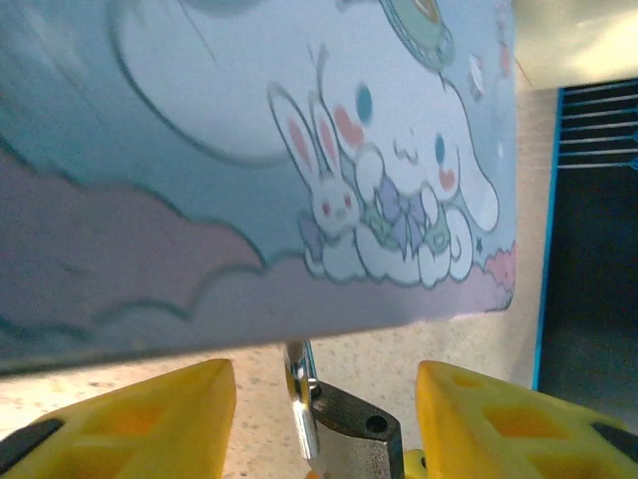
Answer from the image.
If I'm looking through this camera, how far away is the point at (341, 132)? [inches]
3.2

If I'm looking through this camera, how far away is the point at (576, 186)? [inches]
22.2

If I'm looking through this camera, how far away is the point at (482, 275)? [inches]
4.9

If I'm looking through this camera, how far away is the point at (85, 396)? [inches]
4.7

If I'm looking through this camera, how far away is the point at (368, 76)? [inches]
3.4

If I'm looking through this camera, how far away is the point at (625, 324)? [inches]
20.5

